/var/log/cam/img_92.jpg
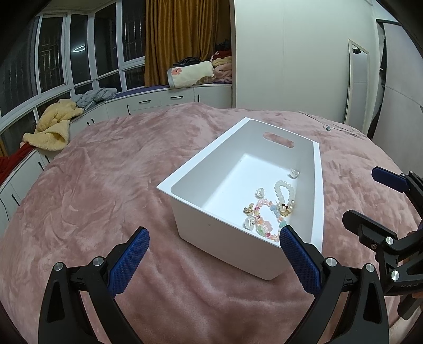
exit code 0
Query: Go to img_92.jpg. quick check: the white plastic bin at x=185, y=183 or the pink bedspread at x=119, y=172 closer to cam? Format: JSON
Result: {"estimate": "white plastic bin"}
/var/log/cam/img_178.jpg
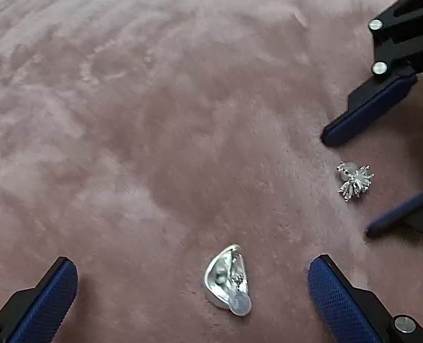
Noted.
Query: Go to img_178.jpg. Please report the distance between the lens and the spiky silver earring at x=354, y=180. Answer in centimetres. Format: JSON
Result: {"estimate_cm": 13.6}
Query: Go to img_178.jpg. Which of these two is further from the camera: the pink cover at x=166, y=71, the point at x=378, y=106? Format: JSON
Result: {"estimate": "pink cover at x=166, y=71"}
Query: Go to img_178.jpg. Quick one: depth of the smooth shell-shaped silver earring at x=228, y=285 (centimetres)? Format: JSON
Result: {"estimate_cm": 11.3}
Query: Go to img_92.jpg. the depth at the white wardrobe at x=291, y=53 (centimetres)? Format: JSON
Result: {"estimate_cm": 88.6}
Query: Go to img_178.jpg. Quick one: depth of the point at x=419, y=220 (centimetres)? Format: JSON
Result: {"estimate_cm": 10.9}
